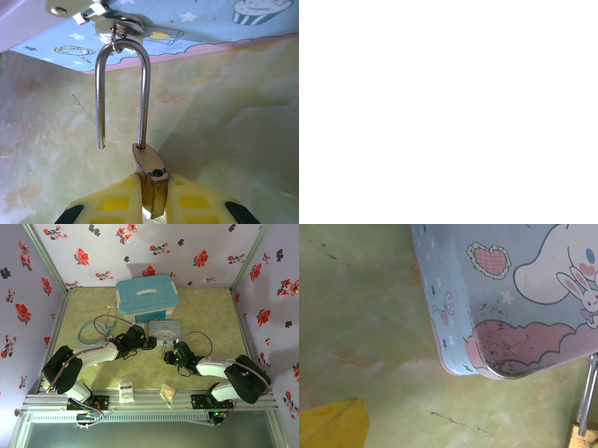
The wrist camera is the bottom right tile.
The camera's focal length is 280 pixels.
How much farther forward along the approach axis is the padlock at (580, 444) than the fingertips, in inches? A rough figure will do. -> 2 inches
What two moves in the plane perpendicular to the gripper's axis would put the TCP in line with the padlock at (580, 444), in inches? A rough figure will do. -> right 2 inches, then down 4 inches
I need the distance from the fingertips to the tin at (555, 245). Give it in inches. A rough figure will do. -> 3 inches
